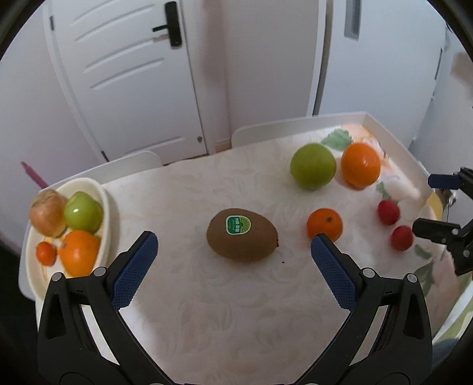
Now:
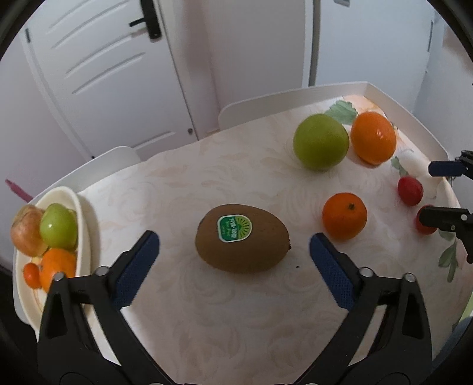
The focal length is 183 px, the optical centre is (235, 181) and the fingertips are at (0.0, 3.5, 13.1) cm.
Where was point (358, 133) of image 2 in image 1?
[347, 160]
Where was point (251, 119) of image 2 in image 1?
[258, 141]
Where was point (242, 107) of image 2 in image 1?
[252, 132]
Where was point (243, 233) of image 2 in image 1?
[244, 229]
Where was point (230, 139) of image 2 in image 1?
[239, 156]
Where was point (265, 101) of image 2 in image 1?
[271, 128]
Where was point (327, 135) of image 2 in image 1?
[318, 161]
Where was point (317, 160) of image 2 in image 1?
[308, 181]
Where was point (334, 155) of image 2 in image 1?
[322, 178]
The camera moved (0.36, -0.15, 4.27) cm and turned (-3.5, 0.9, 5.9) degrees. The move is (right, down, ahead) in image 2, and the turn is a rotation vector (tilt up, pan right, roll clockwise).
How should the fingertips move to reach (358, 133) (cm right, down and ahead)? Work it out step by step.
Same point in image 1: (347, 160)
Lens distortion: too large to triangulate
Estimated depth ~ 15.3 cm
Right of the camera ~ 12.7 cm
Down from the camera ~ -5.0 cm
Offset = (right, down, depth) - fingertips = (12.7, -5.0, 15.3) - (0.0, 3.5, 13.1) = (12.7, -8.5, 2.2) cm
Would closing now pinch that exact spot? no
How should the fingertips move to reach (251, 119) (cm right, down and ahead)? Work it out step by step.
Same point in image 1: (258, 141)
Lens distortion: small
Corrected for the turn = (258, 141) rotated by (3.5, -0.9, -5.9) degrees = (251, 127)
Shift in y = 127 - 119 = 8 px, too small to triangulate
Estimated depth ~ 21.2 cm
Right of the camera ~ 1.9 cm
Down from the camera ~ -7.5 cm
Offset = (right, down, depth) - fingertips = (1.9, -7.5, 21.2) - (0.0, 3.5, 13.1) = (1.9, -11.0, 8.1) cm
Would closing now pinch that exact spot? no
